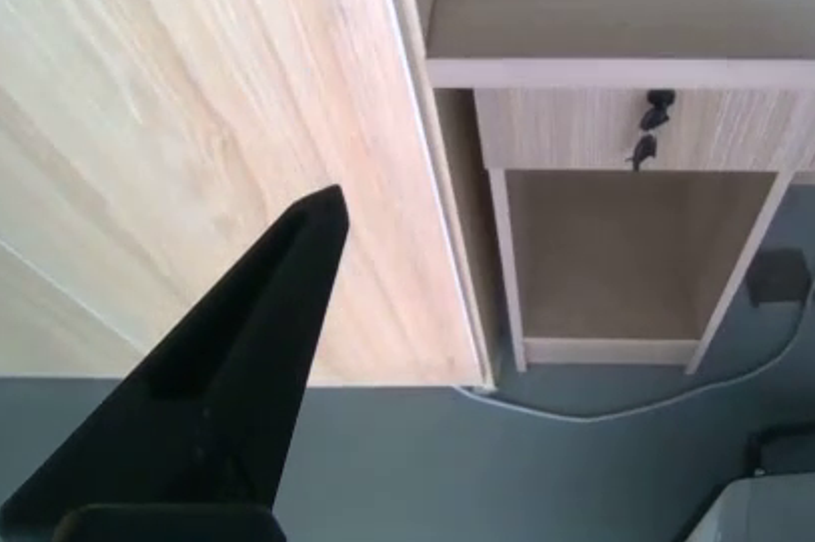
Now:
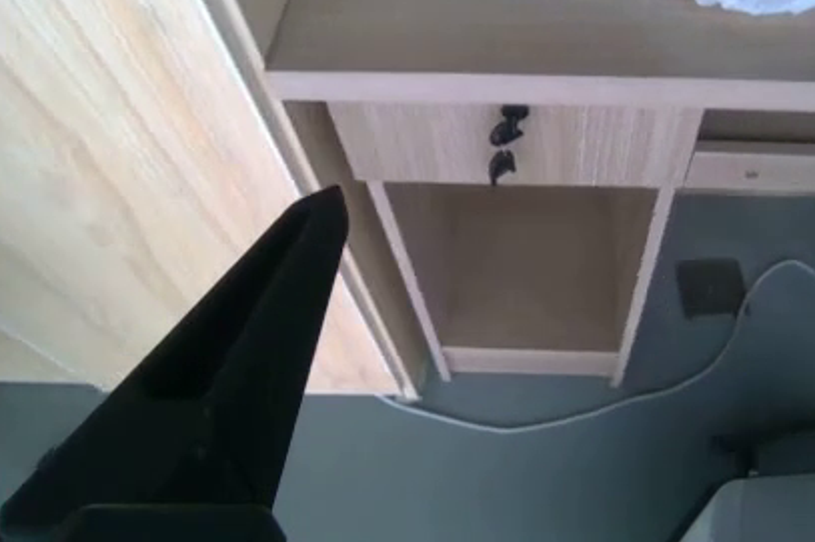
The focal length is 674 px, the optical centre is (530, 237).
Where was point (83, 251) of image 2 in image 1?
[204, 243]
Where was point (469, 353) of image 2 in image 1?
[548, 343]
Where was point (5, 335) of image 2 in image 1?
[103, 330]
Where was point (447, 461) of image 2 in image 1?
[527, 450]
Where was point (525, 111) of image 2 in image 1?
[672, 95]
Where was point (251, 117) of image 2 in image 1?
[408, 104]
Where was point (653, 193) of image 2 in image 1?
[772, 177]
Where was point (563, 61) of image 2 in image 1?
[720, 45]
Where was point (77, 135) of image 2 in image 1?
[230, 125]
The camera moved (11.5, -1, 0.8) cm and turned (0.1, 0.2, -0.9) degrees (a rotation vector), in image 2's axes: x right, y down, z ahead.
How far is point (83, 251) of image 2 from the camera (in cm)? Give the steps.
In image 1: (204, 243)
Lens distortion: small
Corrected for the turn = (204, 243) rotated by (-0.1, -0.2, 0.9) degrees = (201, 239)
Disparity in x = 201 − 83 = 118 px
Pixels from centre = 201 − 530 = -329 px
Depth = (focal length × move right − pixels from centre × move ahead) ÷ disparity = (674 × 11.5 − (-329) × 0.8) ÷ 118 = (7751 − (-263.2)) ÷ 118 = 8014.2 ÷ 118 = 67.9 cm
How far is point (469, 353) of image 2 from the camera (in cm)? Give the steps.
In image 1: (548, 343)
Lens distortion: small
Corrected for the turn = (548, 343) rotated by (-0.1, -0.2, 0.9) degrees = (544, 344)
Disparity in x = 544 − 469 = 75 px
Pixels from centre = 544 − 530 = 14 px
Depth = (focal length × move right − pixels from centre × move ahead) ÷ disparity = (674 × 11.5 − 14 × 0.8) ÷ 75 = (7751 − 11.2) ÷ 75 = 7739.8 ÷ 75 = 103.2 cm
